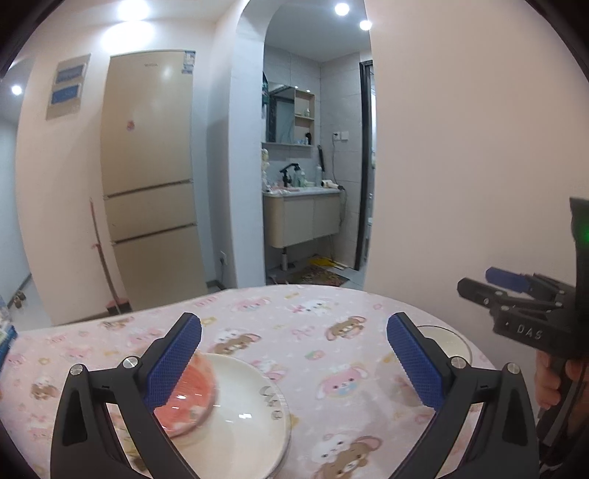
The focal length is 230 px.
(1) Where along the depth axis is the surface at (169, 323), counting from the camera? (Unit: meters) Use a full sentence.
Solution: The surface at (169, 323) lies at roughly 0.39 meters from the camera.
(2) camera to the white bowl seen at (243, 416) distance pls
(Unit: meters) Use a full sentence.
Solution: From the look of it, the white bowl seen at (243, 416) is 0.22 meters from the camera.
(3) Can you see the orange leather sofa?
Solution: nope
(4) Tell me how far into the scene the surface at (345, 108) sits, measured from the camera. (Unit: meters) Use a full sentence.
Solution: The distance between the lens and the surface at (345, 108) is 1.89 meters.
